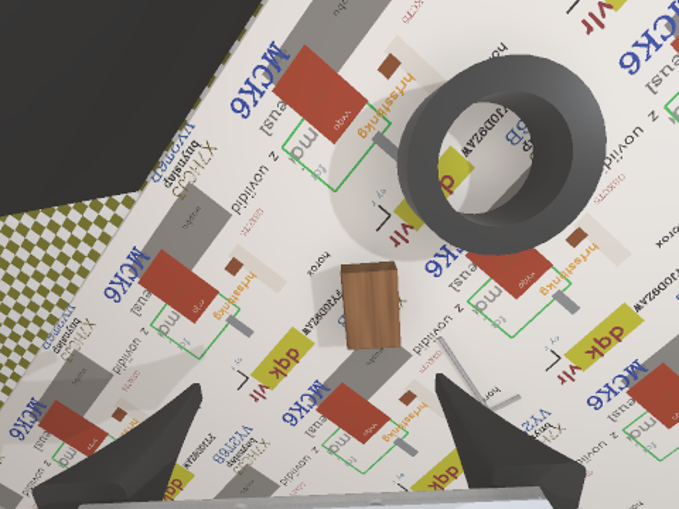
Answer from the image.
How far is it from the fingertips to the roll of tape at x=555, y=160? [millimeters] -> 197
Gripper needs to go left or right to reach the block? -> right
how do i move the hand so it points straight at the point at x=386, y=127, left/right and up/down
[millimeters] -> 44 right; 103 up
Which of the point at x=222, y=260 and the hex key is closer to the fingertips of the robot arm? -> point at x=222, y=260
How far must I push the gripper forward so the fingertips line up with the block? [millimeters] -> 112
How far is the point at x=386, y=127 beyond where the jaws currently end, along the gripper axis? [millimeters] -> 142
